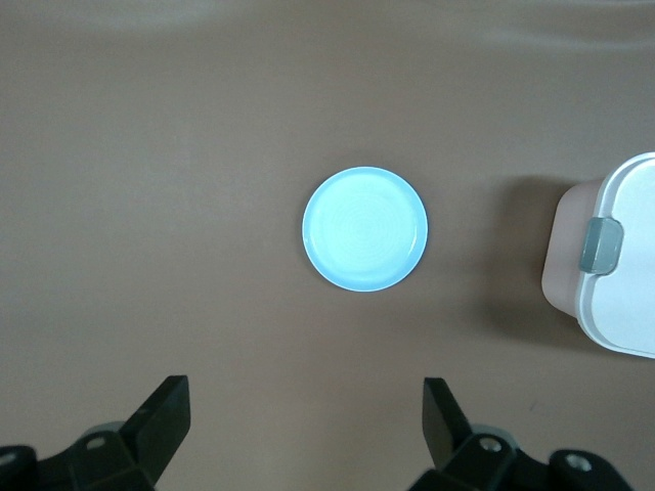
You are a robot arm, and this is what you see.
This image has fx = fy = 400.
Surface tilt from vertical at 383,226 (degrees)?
88
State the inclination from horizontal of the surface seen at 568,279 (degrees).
76
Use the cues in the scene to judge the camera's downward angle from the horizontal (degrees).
86
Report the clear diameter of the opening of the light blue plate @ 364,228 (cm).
17
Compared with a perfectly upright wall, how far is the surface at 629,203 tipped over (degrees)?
88
